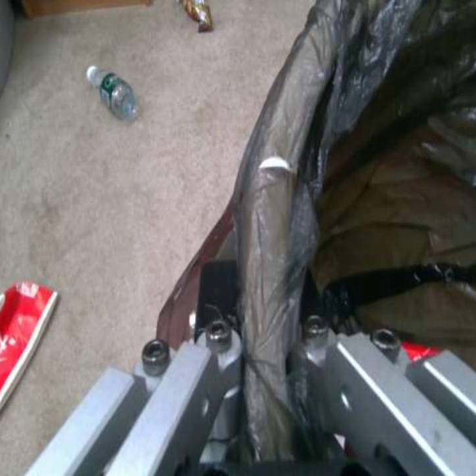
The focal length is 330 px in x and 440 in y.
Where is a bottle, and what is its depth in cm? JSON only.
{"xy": [114, 93], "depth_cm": 70.7}
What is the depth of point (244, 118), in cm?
71.4
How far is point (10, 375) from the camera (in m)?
0.480
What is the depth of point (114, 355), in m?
0.502
